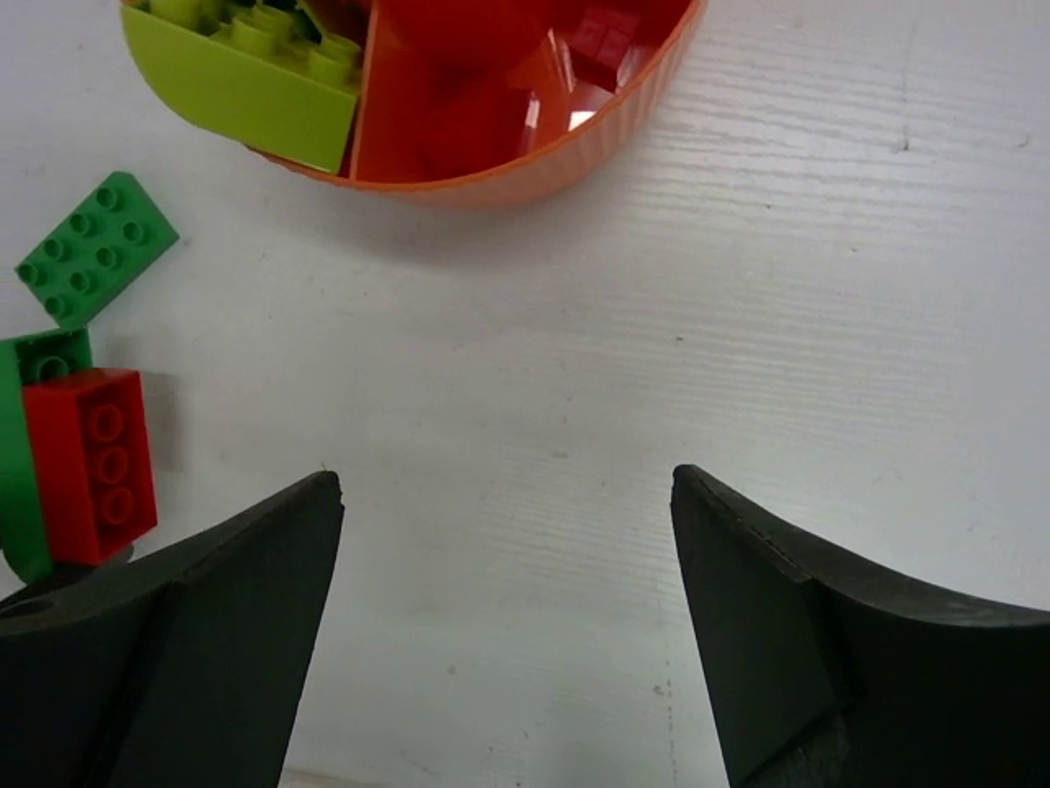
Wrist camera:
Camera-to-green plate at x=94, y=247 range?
Approximately 25.4 centimeters.
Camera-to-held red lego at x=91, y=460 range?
Approximately 22.2 centimeters.
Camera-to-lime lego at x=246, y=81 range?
Approximately 13.7 centimeters.
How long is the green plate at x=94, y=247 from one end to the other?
Approximately 6.2 centimeters.
